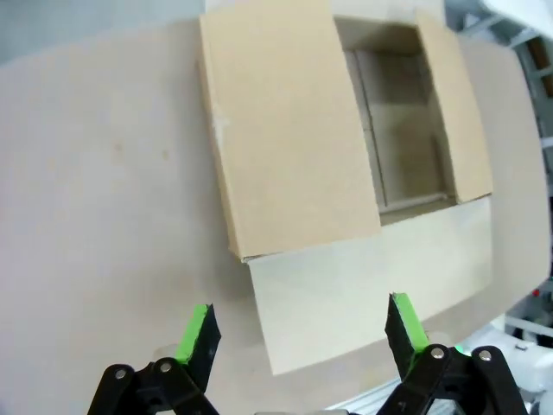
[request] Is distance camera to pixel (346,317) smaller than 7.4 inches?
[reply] nope
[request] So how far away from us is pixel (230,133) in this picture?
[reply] 10.6 inches
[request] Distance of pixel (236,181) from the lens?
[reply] 10.7 inches
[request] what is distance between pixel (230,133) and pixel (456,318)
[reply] 20.0 inches
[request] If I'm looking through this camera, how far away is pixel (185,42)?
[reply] 14.0 inches
